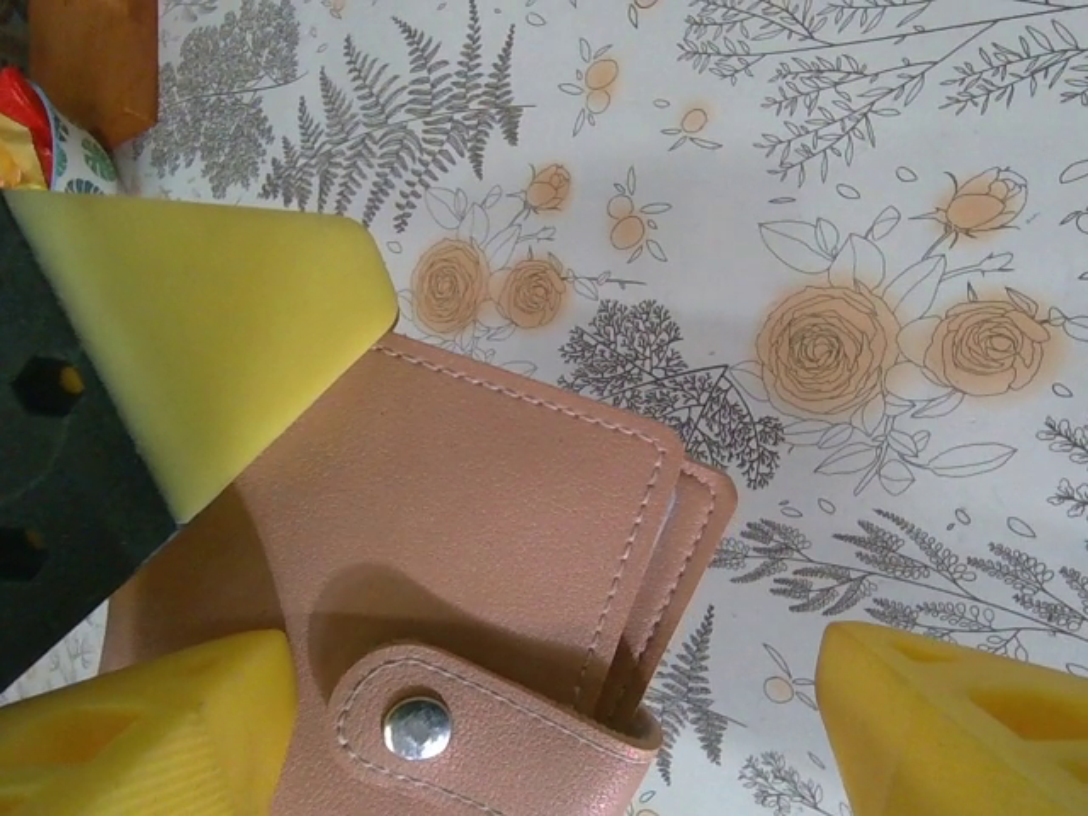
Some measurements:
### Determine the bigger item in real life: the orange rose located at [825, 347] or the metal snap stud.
The orange rose.

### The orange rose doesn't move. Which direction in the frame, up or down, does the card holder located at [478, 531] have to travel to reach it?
Up.

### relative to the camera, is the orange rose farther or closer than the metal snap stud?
Farther.

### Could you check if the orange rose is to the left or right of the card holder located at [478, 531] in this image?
Right.

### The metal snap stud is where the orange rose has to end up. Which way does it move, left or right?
Left.

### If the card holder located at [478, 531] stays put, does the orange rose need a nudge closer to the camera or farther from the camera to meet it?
Closer.

